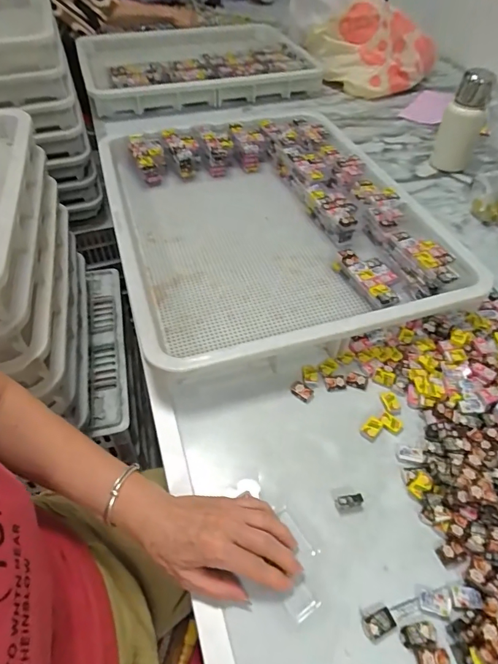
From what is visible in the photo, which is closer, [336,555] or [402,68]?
[336,555]

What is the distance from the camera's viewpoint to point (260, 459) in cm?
48.2

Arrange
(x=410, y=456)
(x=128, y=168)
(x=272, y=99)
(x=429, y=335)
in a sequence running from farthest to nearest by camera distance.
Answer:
(x=272, y=99), (x=128, y=168), (x=429, y=335), (x=410, y=456)

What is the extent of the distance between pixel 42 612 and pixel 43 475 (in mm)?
140

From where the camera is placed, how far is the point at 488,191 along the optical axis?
2.543ft

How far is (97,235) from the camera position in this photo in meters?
1.148

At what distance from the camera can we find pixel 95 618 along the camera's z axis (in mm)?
377

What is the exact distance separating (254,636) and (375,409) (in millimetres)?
269

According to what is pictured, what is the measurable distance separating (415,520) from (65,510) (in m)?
0.386

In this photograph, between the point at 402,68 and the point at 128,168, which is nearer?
the point at 128,168

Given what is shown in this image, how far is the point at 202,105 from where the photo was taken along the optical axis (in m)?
1.065

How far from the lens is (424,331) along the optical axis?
23.96 inches

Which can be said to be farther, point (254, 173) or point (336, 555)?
point (254, 173)

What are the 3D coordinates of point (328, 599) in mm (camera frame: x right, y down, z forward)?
(73, 244, 395)

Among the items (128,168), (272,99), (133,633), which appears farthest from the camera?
(272,99)

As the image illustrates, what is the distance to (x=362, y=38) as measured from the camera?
3.570 feet

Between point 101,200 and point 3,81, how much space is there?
12.12 inches

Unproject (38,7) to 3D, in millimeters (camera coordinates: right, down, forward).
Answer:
(-506, -779, 1038)

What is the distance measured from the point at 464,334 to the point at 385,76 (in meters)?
0.838

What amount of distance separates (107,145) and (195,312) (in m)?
0.408

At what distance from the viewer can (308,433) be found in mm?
501

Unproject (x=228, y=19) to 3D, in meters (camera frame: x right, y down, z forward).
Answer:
(-0.073, -1.116, 1.543)

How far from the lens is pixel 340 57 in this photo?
1.127 meters
